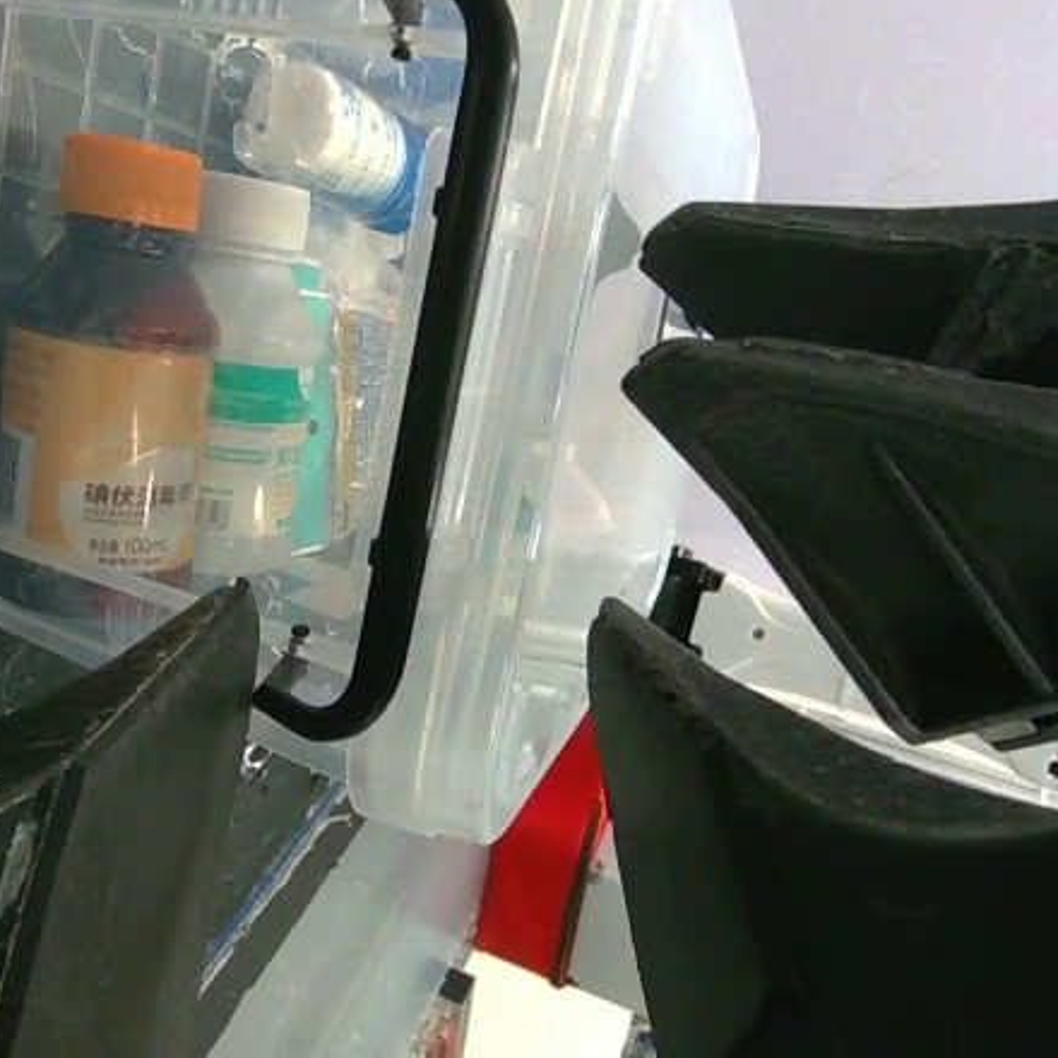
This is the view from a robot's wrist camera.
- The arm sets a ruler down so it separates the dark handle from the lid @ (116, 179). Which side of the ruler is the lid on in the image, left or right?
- Left
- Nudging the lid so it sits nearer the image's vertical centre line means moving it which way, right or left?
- Right
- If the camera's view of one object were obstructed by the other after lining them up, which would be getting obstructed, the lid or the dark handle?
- The lid
